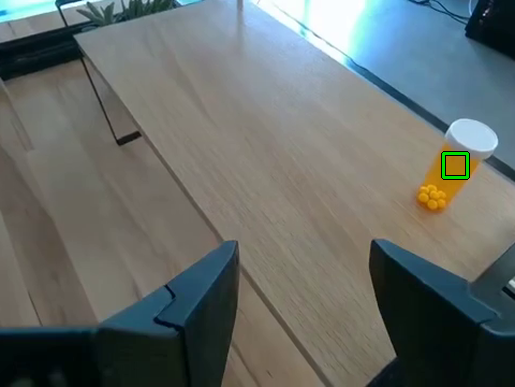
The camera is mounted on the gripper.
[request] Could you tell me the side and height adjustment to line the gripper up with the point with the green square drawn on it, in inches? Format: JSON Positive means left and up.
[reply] {"left_in": -3.7, "up_in": 0.0}
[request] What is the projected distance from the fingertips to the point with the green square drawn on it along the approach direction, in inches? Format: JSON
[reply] {"value_in": 3.9}
